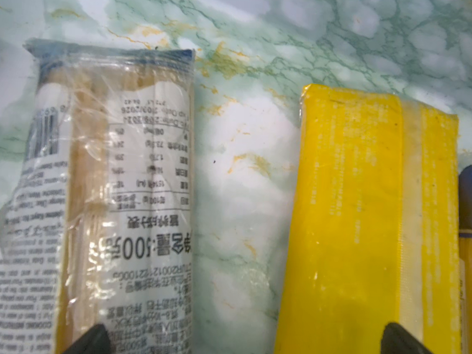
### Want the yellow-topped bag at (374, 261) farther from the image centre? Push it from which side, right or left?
Left

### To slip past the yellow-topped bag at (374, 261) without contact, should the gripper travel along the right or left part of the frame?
Left

